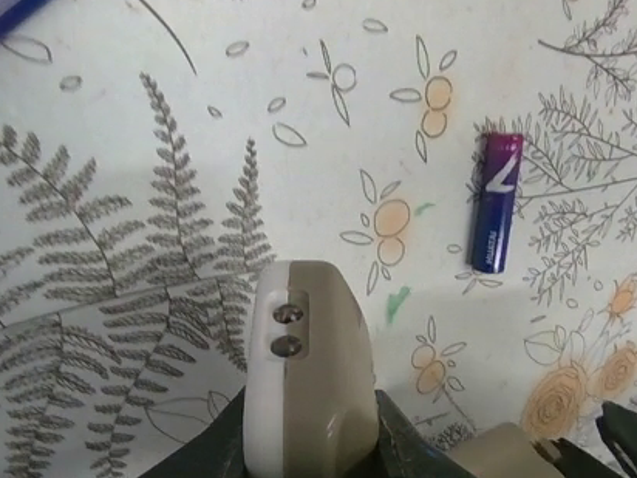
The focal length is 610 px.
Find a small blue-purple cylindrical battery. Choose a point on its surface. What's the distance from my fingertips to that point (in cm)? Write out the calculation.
Where the fingertips would meet: pixel (319, 402), depth: about 14.9 cm
Small blue-purple cylindrical battery: pixel (503, 149), depth: about 17.8 cm
Forward = object depth - fingertip depth = 17.8 - 14.9 = 2.9 cm
Right of the fingertips: about 5.4 cm
Down from the fingertips: about -7.1 cm
Total distance = sqrt(forward^2 + right^2 + down^2) = sqrt(2.9^2 + 5.4^2 + (-7.1)^2) = 9.4 cm
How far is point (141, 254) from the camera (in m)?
0.141
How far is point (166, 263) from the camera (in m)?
0.145
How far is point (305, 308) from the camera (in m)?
0.107
